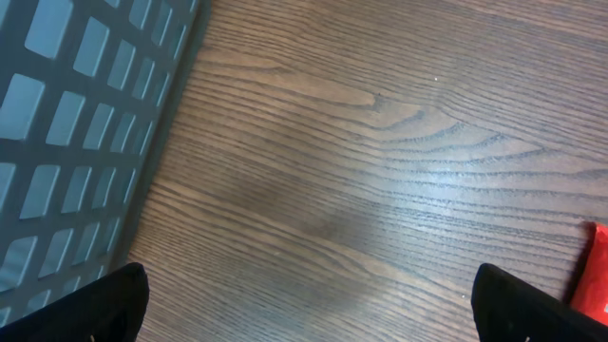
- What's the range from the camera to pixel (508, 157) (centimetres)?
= 23.7
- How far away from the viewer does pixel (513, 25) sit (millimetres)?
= 243
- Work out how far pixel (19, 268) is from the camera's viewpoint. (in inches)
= 5.6
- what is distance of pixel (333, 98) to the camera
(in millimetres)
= 254
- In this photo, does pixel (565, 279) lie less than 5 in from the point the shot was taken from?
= No
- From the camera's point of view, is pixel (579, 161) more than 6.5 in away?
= Yes
